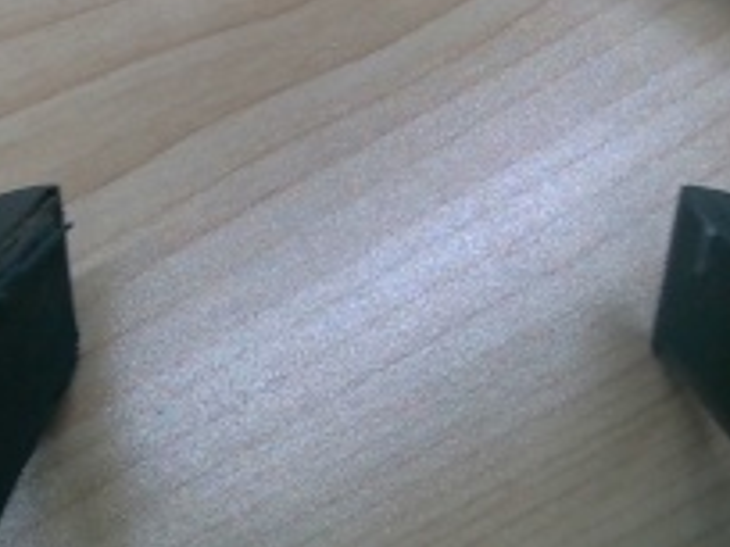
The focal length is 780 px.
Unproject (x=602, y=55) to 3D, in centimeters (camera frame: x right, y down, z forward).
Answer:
(3.9, -3.6, 12.9)

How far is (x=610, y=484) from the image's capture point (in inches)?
4.08

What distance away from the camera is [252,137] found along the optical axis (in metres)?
0.12

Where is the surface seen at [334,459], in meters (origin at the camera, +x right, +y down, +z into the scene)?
(-0.004, 0.024, 0.101)

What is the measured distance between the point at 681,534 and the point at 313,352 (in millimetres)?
52

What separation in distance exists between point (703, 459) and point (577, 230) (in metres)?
0.04

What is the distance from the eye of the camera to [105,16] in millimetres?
124

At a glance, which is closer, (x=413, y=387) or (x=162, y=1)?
(x=413, y=387)

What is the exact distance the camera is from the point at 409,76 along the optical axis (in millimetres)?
124

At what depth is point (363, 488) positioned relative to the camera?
0.330 ft

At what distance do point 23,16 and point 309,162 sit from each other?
55 mm

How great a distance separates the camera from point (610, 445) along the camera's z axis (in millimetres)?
105

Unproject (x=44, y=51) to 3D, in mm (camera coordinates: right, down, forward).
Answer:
(-52, -36, 121)

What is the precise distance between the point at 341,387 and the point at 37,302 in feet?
0.14

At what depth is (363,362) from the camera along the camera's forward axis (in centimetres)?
10.7

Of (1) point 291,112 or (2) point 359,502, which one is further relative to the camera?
(1) point 291,112

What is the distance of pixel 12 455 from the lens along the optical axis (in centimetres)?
7.9

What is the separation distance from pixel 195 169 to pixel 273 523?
0.05 m

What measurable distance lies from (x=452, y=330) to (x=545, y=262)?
18mm

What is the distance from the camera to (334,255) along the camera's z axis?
0.367ft

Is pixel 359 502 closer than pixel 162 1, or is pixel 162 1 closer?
pixel 359 502
